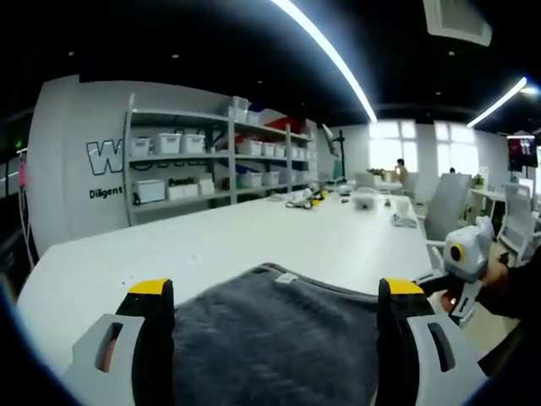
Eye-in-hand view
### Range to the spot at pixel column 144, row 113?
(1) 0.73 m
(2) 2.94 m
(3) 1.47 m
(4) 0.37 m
3

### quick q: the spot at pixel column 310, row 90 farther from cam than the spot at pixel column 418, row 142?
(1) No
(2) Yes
1

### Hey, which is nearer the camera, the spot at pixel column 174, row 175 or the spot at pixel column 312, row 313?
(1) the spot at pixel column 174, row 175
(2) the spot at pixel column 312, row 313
2

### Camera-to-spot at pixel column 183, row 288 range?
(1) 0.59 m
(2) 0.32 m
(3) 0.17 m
2

